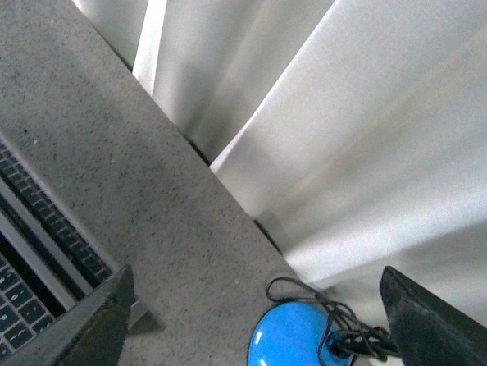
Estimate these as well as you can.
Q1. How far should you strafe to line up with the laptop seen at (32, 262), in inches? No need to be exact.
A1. 7 in left

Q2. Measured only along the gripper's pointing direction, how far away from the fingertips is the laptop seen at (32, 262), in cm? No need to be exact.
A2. 16 cm

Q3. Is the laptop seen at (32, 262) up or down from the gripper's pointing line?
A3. down

